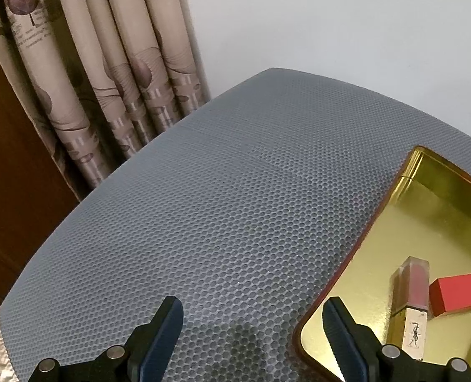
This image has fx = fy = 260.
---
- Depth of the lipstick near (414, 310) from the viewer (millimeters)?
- 140 mm
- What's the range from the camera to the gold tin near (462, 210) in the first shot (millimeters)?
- 204 mm
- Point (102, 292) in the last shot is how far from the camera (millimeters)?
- 220 mm
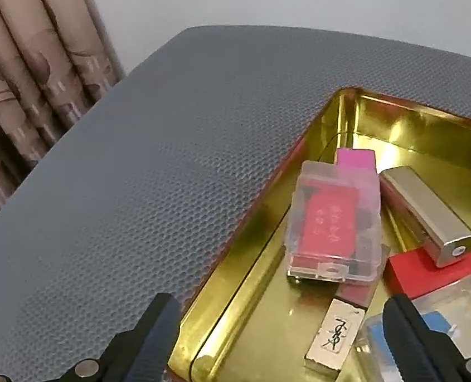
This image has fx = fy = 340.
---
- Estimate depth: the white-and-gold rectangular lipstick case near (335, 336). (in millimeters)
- 160 mm
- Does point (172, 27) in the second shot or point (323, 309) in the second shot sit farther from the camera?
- point (172, 27) in the second shot
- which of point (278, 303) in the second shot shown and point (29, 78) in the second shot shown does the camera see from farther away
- point (29, 78) in the second shot shown
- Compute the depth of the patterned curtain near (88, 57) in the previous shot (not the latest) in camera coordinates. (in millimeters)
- 443 mm
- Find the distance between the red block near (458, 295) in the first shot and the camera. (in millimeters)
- 140 mm
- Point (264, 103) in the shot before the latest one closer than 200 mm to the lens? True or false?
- false
